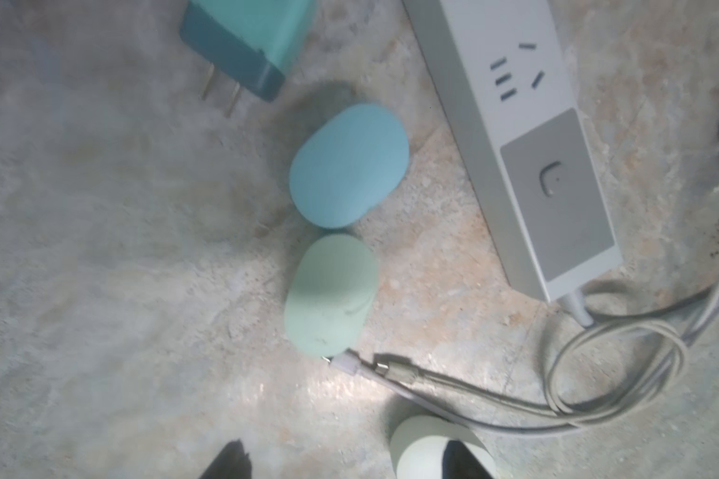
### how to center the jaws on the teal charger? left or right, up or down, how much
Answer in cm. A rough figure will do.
Left: 4 cm, up: 12 cm

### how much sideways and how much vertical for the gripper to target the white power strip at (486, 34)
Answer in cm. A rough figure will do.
Right: 6 cm, up: 11 cm

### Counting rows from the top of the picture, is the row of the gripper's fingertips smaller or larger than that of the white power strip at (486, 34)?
Larger

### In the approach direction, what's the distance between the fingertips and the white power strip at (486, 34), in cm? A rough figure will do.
11 cm

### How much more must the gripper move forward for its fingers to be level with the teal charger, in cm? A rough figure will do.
10 cm

